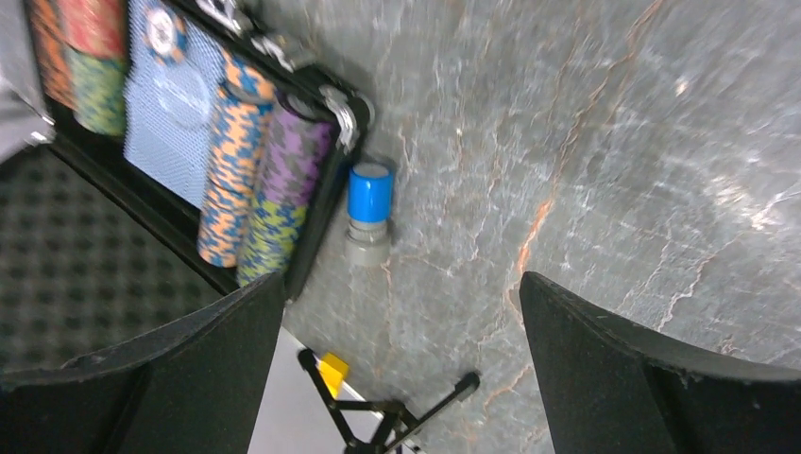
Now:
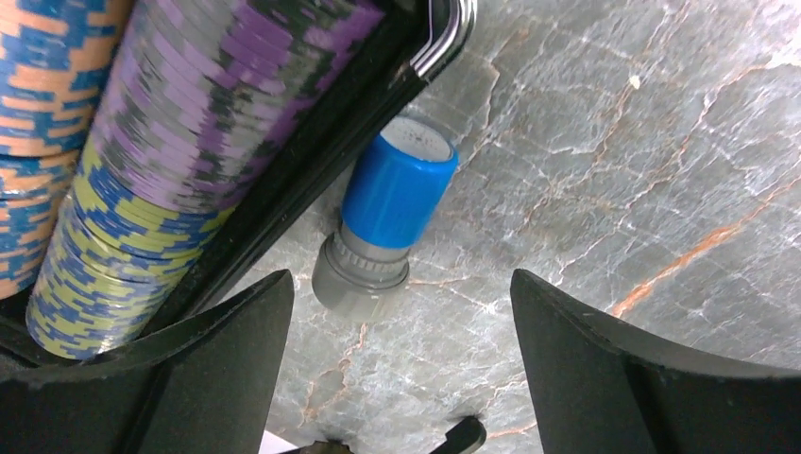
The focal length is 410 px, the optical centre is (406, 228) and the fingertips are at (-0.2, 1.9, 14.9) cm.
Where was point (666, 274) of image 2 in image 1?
[531, 238]
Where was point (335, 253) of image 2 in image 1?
[350, 231]
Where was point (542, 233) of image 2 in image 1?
[454, 217]
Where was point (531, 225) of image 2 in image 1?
[447, 214]
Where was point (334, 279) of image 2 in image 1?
[354, 248]
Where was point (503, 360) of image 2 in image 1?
[472, 316]
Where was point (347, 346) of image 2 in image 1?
[385, 310]
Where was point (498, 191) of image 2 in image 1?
[425, 195]
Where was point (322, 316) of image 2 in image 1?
[367, 286]
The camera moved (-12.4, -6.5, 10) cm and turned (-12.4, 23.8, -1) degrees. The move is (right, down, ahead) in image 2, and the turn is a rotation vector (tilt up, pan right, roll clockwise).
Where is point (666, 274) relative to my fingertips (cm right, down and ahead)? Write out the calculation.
In image 1: (531, 238)
Lens distortion: small
With the camera's turn undone = (531, 238) rotated by (12.4, -23.8, 1) degrees = (357, 149)
Disparity in x = 357 - 666 = -309 px
Pixels from centre = 357 - 406 = -49 px
Depth = (focal length · move right - pixels from centre · move ahead) / disparity = (410 · (-12.4) - (-49) · 10) / (-309) = (-5084 - (-490)) / (-309) = -4594 / (-309) = 14.9 cm
Right of the camera = (x - centre x) · depth / focal length = (666 - 406) · 14.9 / 410 = 9.4 cm
Down from the camera = (y - centre y) · depth / focal length = (274 - 228) · 14.9 / 410 = 1.7 cm
From the fingertips = (right, down, depth) - fingertips = (9.4, 1.7, 14.9) - (-0.2, 1.9, 14.9) = (9.6, -0.2, 0.0) cm
Would closing now pinch that exact spot? no
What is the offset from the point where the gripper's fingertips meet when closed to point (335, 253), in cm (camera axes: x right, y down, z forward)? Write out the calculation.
In image 1: (350, 231)
Lens distortion: small
With the camera's turn undone = (350, 231) rotated by (12.4, -23.8, 1) degrees = (150, 130)
Disparity in x = 150 - 335 = -185 px
Pixels from centre = 150 - 406 = -256 px
Depth = (focal length · move right - pixels from centre · move ahead) / disparity = (410 · (-12.4) - (-256) · 10) / (-185) = (-5084 - (-2560)) / (-185) = -2524 / (-185) = 13.6 cm
Right of the camera = (x - centre x) · depth / focal length = (335 - 406) · 13.6 / 410 = -2.4 cm
Down from the camera = (y - centre y) · depth / focal length = (253 - 228) · 13.6 / 410 = 0.8 cm
From the fingertips = (right, down, depth) - fingertips = (-2.4, 0.8, 13.6) - (-0.2, 1.9, 14.9) = (-2.2, -1.1, -1.3) cm
Would closing now pinch that exact spot? maybe
